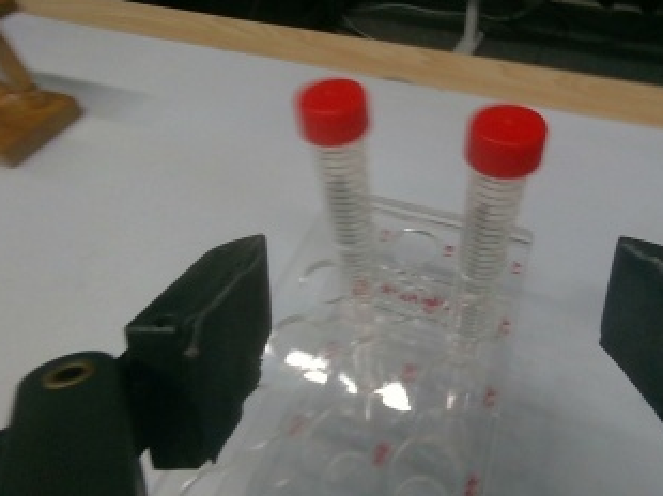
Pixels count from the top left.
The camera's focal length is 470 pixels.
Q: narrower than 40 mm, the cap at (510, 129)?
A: Yes
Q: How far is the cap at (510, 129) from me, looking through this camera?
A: It's 11.8 cm away.
